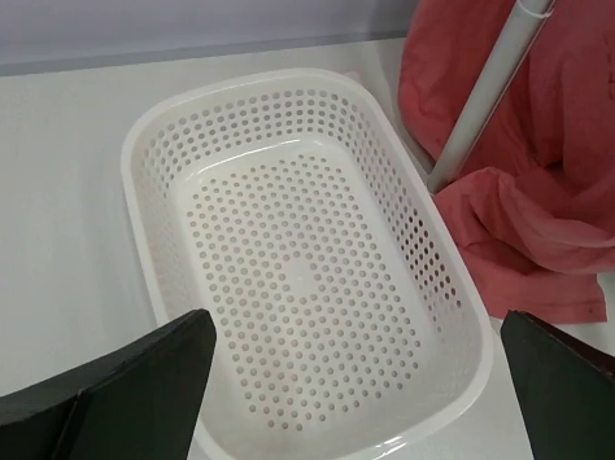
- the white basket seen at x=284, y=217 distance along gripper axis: 11.2 in.
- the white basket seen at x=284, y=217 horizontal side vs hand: Left.
